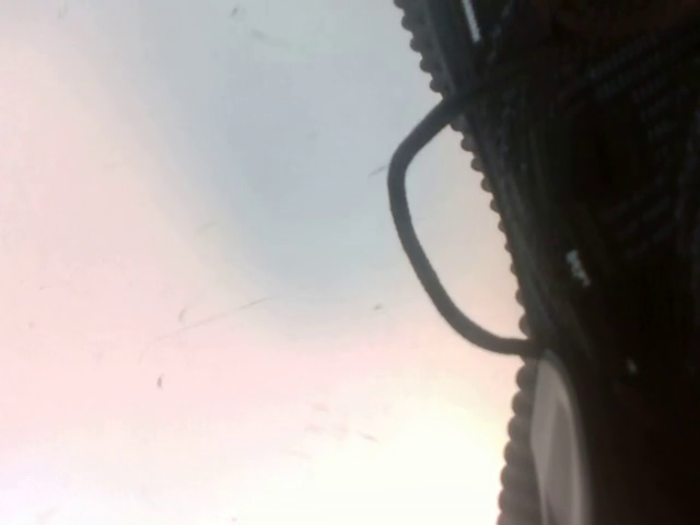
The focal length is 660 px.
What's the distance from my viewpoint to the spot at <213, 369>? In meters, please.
Roughly 0.255 m from the viewpoint.
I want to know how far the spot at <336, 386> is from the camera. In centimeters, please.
Maybe 26.3 cm.
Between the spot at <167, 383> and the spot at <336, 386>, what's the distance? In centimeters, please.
About 6.5 cm, straight-line.
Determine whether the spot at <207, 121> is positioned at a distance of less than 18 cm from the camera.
no
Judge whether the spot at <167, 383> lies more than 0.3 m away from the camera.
no
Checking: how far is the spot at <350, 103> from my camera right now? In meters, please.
I'd say 0.253 m.
